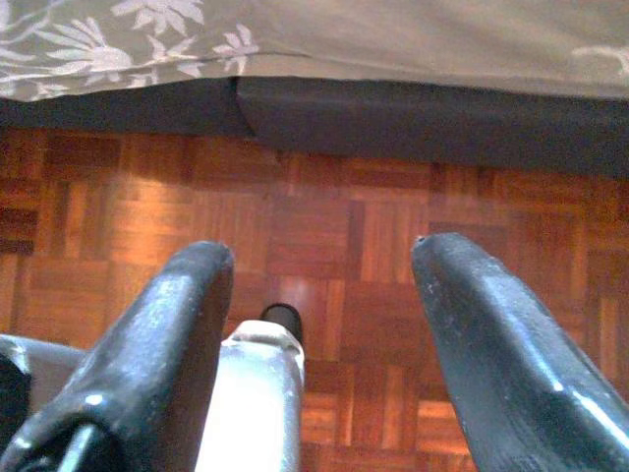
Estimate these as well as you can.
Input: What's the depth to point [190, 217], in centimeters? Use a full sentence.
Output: From where the picture was taken, point [190, 217] is about 66.9 centimeters away.
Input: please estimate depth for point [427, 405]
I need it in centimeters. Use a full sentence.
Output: In camera coordinates, point [427, 405] has a depth of 65.0 centimeters.
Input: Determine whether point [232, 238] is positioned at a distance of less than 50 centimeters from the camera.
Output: No
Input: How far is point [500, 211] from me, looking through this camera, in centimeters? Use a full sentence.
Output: The estimated depth of point [500, 211] from the camera is 66.9 centimeters.
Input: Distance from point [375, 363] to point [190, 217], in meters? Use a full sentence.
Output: The distance of point [190, 217] from point [375, 363] is about 0.399 meters.
